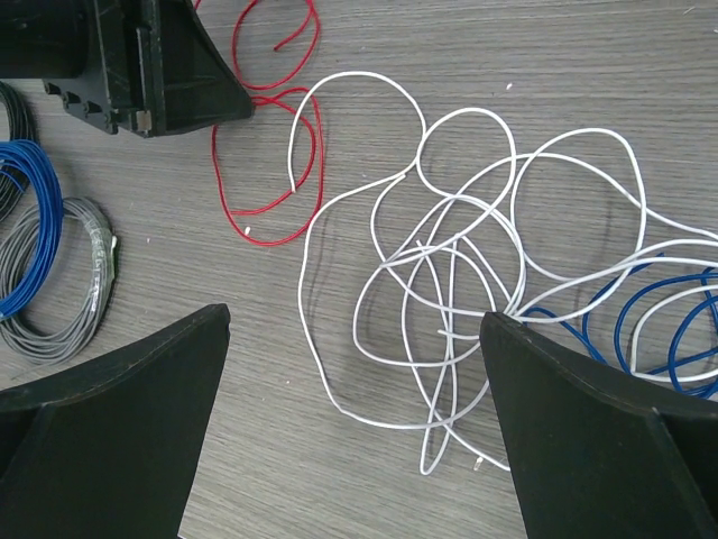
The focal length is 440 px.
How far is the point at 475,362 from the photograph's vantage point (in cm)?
21.9

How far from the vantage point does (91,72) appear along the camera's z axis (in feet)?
0.637

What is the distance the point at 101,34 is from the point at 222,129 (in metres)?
0.114

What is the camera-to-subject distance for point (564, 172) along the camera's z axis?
21.8cm

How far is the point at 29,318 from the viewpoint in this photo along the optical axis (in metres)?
0.329

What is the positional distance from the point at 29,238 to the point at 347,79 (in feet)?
0.889

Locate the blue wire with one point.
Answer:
(571, 328)

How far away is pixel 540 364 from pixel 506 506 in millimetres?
140

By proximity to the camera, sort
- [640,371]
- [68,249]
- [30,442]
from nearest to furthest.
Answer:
[30,442], [640,371], [68,249]

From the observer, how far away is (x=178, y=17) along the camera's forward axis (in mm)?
216

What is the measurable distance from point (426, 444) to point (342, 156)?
166mm

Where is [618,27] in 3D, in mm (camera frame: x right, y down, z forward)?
(130, -121, 219)

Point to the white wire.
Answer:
(302,286)

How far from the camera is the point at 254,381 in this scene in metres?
0.259

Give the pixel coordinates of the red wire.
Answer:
(217, 168)

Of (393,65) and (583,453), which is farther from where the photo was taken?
(393,65)

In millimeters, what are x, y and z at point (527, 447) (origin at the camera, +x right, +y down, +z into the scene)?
(41, 44, 108)

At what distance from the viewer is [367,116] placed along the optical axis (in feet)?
0.849

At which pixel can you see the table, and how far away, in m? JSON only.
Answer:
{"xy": [628, 69], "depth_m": 0.214}

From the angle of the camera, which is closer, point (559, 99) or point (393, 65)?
point (559, 99)

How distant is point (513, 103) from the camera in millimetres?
231
